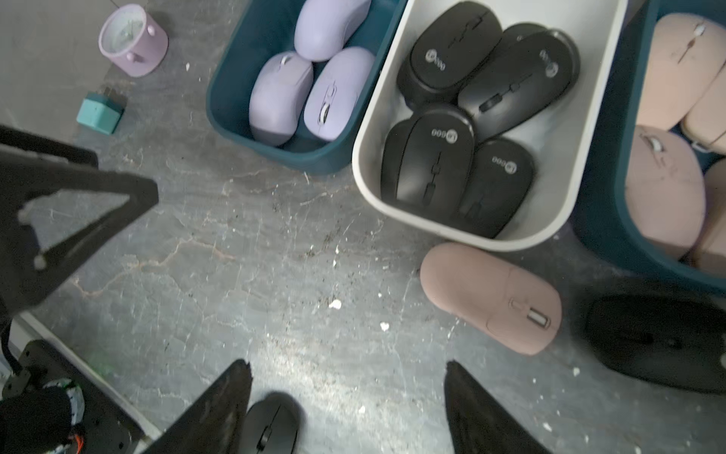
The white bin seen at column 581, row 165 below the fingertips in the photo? No
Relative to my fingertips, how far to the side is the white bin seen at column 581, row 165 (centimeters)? 15.7 centimeters to the right
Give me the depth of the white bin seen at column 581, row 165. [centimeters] Roughly 17.3 centimeters
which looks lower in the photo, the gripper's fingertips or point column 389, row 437 Point column 389, row 437
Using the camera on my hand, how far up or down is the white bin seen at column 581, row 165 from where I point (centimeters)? 4.6 centimeters up
